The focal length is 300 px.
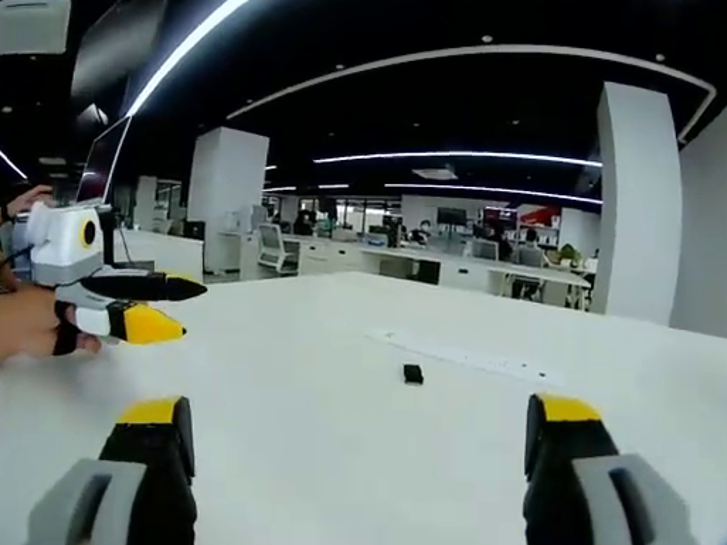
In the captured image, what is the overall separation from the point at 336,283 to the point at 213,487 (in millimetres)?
814

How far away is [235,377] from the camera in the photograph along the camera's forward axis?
0.28 meters

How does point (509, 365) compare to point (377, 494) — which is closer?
point (377, 494)

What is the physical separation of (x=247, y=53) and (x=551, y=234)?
5.25m

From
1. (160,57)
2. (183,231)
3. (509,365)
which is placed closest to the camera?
(509,365)

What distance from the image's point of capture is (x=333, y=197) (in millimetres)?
5308

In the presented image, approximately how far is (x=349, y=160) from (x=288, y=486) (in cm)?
534.4

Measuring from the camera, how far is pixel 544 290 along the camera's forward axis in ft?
11.79

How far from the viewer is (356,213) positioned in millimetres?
5196

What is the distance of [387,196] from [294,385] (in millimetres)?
4969

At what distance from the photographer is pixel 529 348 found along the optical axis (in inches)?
17.40

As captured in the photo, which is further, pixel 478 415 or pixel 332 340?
pixel 332 340

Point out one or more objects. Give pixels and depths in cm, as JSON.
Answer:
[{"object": "flat white power strip", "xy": [472, 356], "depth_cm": 40.8}, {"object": "buckle", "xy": [413, 374], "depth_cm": 32.8}]

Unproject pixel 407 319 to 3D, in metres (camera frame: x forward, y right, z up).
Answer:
(0.595, 0.089, -0.094)

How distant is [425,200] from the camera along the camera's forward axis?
5.09 metres

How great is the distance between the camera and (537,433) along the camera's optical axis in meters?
0.08

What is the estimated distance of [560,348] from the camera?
0.44 meters

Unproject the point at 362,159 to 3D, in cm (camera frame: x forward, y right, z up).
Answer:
(494.7, -1.9, 197.1)
